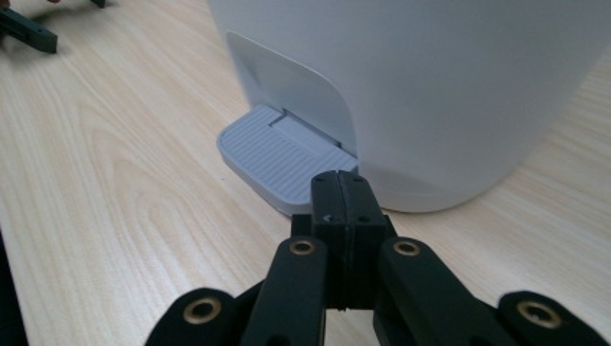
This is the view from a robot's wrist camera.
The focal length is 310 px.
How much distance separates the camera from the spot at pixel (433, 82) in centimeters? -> approx. 8.7 centimetres
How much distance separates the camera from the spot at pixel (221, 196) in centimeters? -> approx. 17.3 centimetres
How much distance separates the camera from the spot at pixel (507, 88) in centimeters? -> approx. 9.1 centimetres
